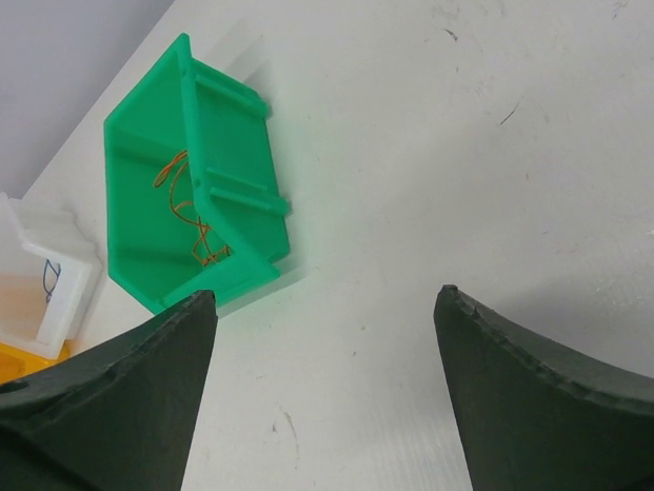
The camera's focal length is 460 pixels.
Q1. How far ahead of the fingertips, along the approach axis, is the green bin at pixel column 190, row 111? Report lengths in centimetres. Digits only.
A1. 17.4

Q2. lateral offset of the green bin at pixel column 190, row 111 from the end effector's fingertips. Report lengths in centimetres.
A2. left by 9.0

